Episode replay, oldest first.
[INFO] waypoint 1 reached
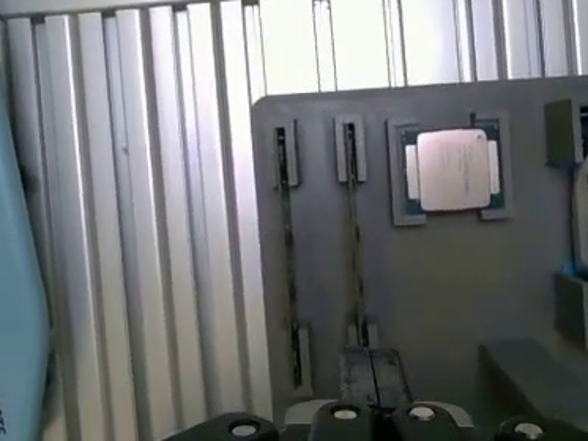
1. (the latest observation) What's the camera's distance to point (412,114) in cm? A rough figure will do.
34 centimetres
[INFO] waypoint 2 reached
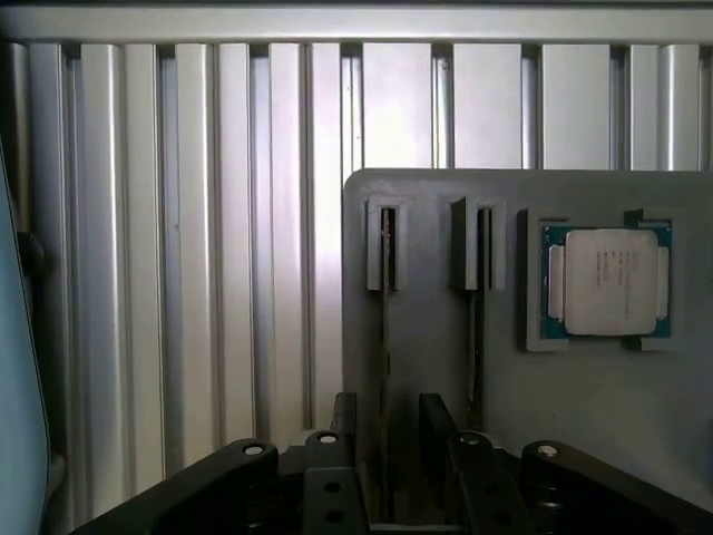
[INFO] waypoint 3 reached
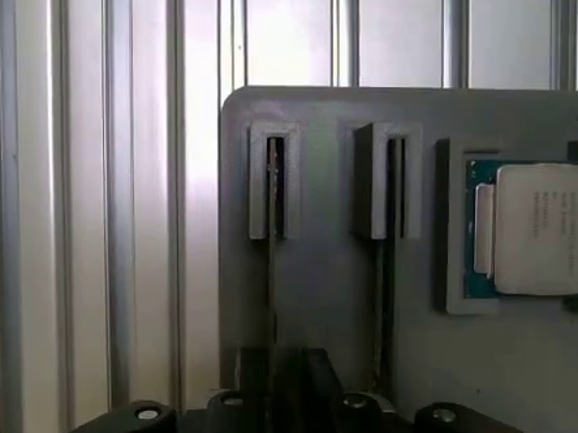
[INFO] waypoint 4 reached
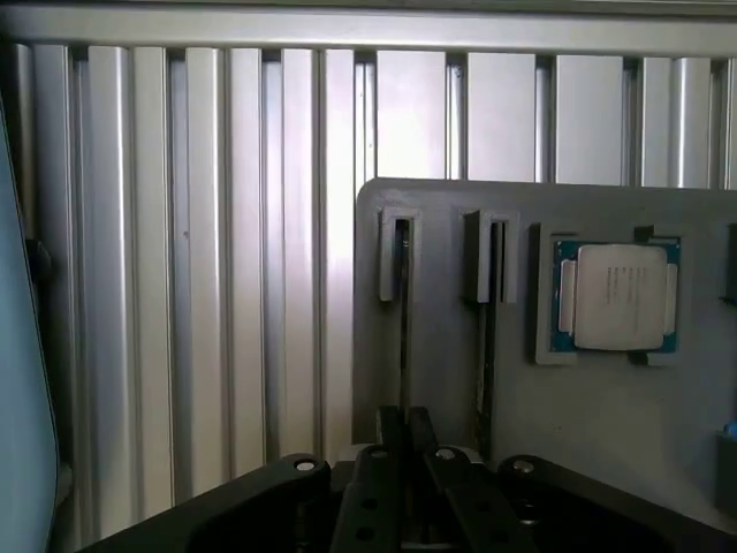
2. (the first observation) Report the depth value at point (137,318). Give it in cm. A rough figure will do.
36 centimetres
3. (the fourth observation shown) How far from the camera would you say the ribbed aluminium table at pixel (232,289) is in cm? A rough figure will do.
20 centimetres
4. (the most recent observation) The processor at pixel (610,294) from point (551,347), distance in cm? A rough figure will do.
3 centimetres
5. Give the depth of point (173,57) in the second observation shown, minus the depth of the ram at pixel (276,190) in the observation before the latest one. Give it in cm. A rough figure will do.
4 centimetres
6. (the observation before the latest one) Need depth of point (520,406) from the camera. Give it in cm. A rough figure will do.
19 centimetres
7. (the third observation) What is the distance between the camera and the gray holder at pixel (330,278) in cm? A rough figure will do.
18 centimetres
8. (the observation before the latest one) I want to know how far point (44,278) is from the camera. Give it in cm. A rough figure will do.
17 centimetres
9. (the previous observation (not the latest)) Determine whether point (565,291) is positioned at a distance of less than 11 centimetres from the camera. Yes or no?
No
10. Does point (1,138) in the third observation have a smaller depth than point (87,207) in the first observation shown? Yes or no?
Yes
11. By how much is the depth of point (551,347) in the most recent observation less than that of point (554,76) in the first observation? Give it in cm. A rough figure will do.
15 centimetres
